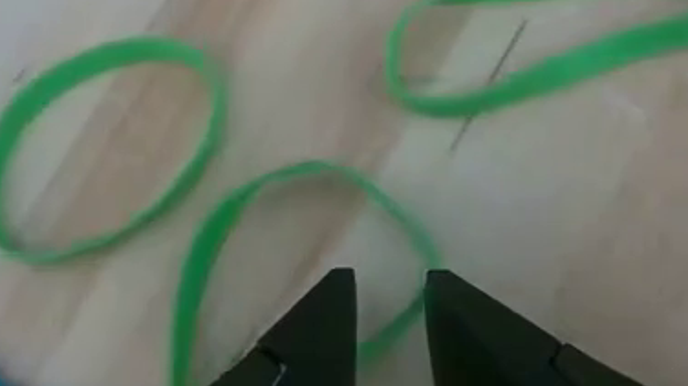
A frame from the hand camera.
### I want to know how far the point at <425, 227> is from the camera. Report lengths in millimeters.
Roughly 119 mm from the viewpoint.

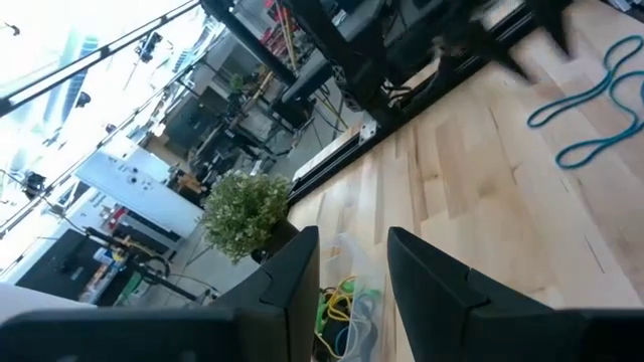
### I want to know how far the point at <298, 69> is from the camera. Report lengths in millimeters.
Roughly 1198 mm from the viewpoint.

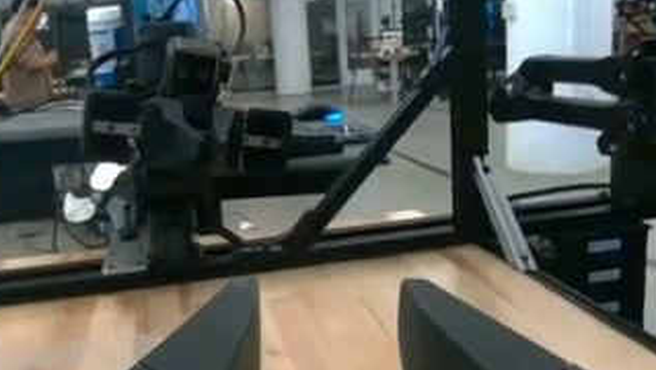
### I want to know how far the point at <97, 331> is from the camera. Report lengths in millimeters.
Roughly 466 mm from the viewpoint.

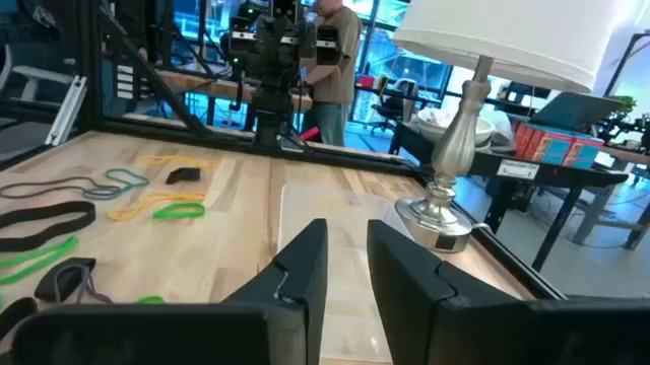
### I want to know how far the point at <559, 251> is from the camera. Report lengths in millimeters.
Roughly 2522 mm from the viewpoint.

